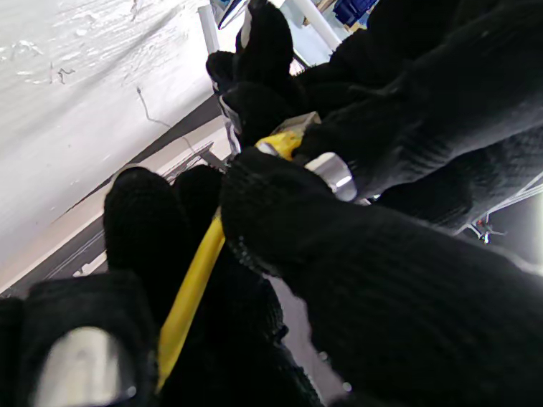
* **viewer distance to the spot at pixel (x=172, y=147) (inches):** 31.6
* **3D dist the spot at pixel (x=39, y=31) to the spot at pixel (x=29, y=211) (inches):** 10.6
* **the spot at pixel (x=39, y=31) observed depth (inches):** 7.8
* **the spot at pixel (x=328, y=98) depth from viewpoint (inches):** 6.6
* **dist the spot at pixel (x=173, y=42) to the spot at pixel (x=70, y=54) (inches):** 7.0
